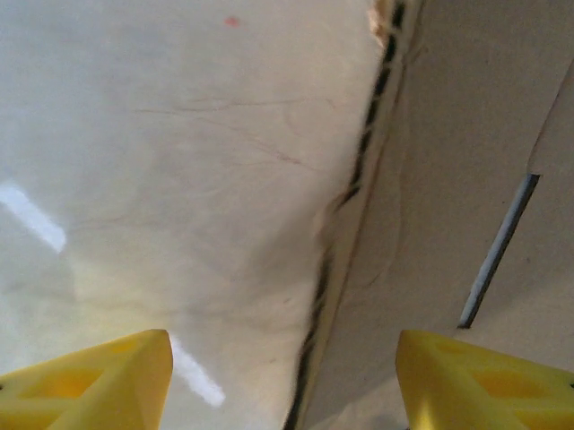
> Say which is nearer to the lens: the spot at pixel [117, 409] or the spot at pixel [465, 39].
spot at pixel [117, 409]
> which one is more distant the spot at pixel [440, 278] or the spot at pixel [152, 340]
spot at pixel [440, 278]
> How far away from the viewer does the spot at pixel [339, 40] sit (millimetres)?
80
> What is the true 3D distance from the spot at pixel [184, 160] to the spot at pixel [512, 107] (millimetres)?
90
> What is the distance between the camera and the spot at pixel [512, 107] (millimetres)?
97
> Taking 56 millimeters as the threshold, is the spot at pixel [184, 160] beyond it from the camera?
Yes
